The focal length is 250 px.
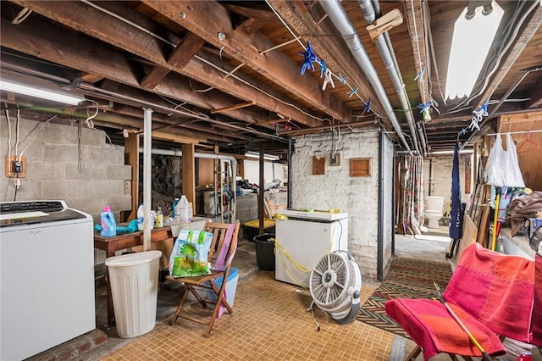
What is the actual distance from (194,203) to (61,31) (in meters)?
3.59

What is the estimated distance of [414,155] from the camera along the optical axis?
716 cm

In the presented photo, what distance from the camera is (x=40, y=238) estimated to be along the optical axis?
1.83 m

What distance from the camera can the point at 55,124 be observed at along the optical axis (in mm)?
2908

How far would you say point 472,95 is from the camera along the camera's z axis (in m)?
2.47

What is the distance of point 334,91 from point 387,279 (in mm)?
2705

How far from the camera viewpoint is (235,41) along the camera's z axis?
1.45 meters

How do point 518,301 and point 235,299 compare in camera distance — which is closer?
point 518,301

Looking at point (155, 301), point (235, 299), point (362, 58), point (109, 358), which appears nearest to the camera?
point (362, 58)

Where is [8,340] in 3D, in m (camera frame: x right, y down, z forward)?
(-1.77, 1.07, 1.69)

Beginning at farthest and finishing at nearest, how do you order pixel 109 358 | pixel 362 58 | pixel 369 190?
pixel 369 190, pixel 109 358, pixel 362 58

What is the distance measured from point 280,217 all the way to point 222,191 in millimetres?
2263

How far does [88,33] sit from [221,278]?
7.39 feet

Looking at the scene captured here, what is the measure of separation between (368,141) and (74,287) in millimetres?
3671

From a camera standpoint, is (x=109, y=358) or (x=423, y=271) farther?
(x=423, y=271)

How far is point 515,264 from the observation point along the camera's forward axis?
169cm

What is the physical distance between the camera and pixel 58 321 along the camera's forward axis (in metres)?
1.92

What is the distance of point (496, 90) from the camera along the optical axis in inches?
102

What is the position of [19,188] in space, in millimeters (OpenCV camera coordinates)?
(-2650, 85, 2658)

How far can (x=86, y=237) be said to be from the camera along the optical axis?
2.09m

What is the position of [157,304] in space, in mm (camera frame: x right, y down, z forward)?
(-1247, 1369, 2779)

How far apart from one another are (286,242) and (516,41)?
9.14 feet

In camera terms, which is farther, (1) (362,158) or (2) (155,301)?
(1) (362,158)
